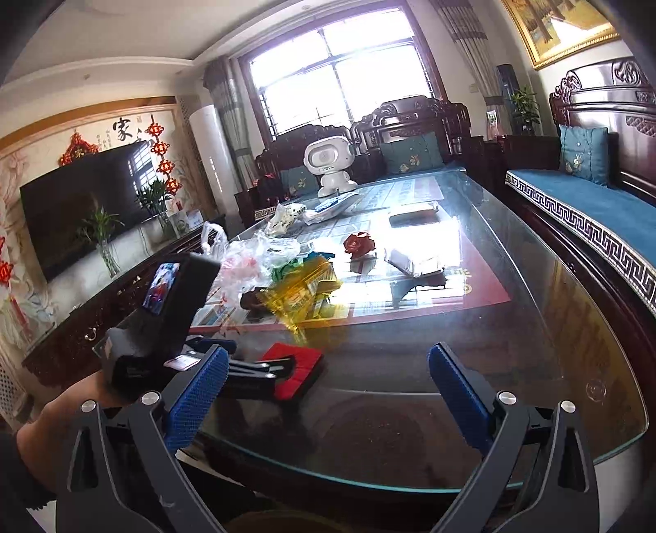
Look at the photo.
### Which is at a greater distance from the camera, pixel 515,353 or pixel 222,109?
Pixel 222,109.

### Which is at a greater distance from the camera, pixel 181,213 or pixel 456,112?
Pixel 181,213.

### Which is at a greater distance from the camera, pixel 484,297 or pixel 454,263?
Pixel 454,263.

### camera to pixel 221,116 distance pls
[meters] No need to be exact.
2.2 m.

